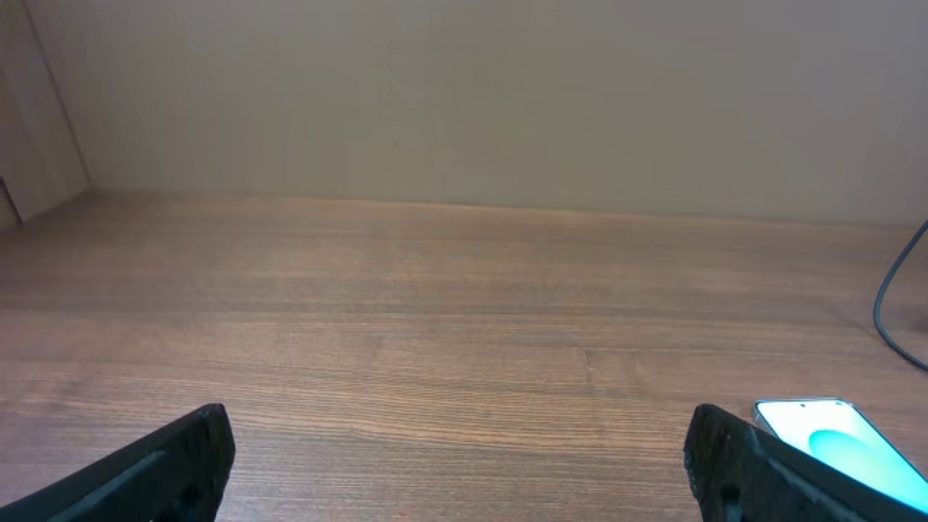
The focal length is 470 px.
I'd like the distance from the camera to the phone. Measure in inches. 12.2 in, roughly.
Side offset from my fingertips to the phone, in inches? My estimate is 9.3 in to the right.
